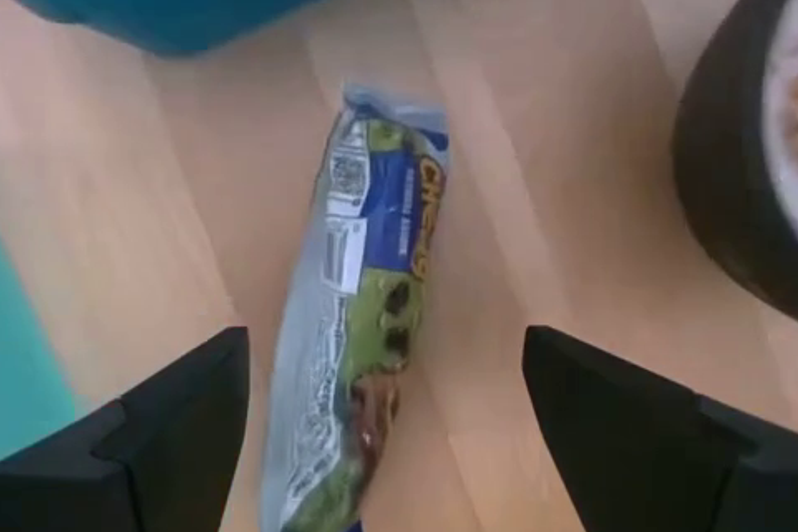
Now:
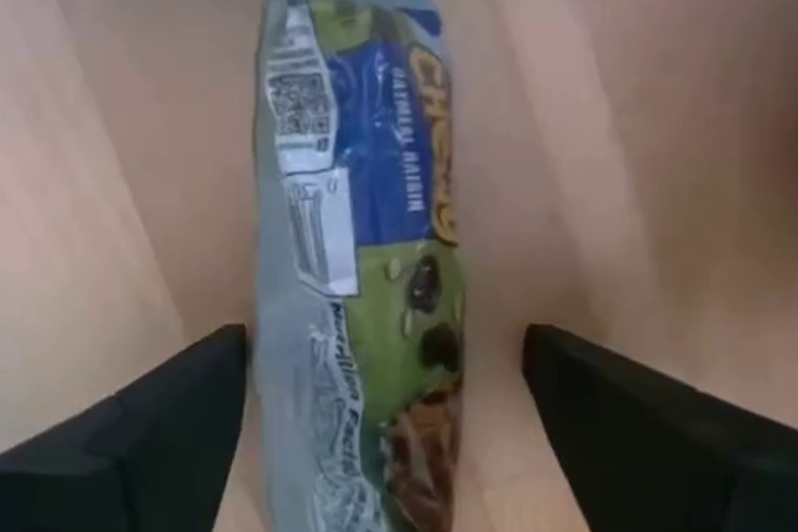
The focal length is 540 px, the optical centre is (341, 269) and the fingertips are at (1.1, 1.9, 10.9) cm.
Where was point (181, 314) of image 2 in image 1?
[229, 293]
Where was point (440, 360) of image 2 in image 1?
[397, 348]
